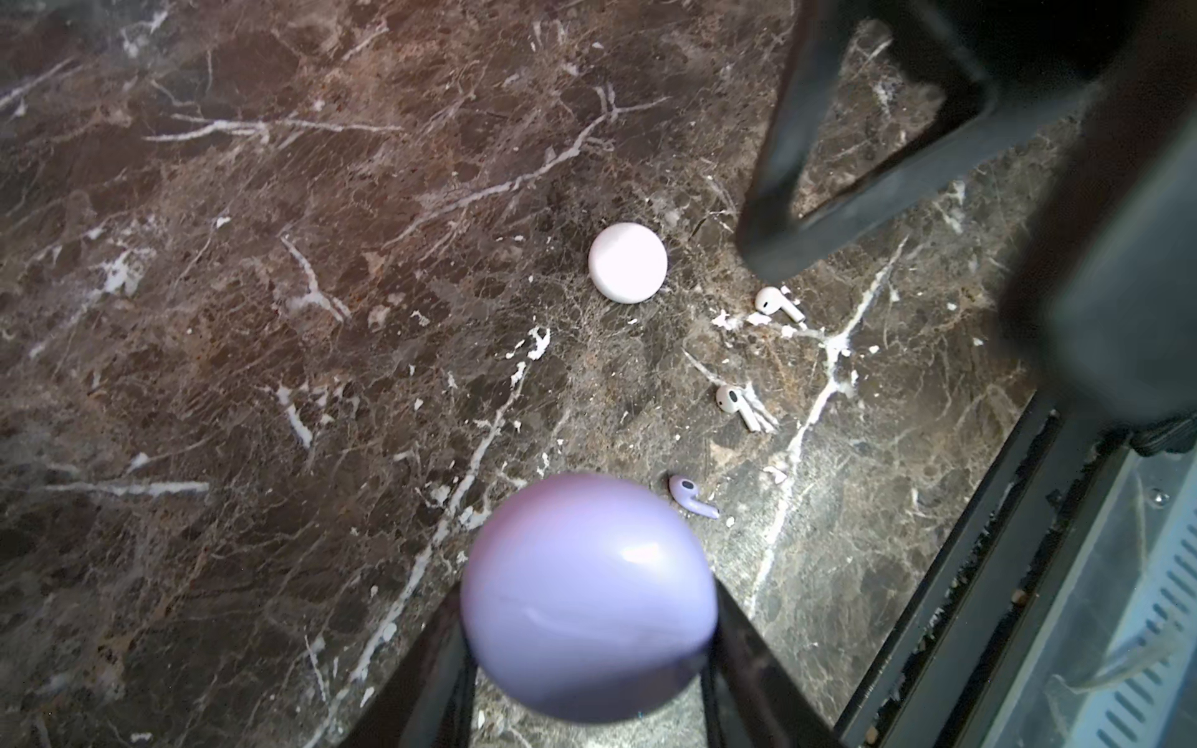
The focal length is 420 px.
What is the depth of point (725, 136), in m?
0.313
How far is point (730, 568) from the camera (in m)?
0.236
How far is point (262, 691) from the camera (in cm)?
20.9
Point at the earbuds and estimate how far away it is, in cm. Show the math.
Position in the image: (689, 497)
Edges: (668, 476), (711, 518)
Size in pixels = sqrt((711 - 668)^2 + (518 - 476)^2) = 60 px
True size: about 3.3 cm
Depth = focal length * true size / size in pixels = 420 * 3.3 / 60 = 23.1 cm
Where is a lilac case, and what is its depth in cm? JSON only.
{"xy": [586, 596], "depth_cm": 7.1}
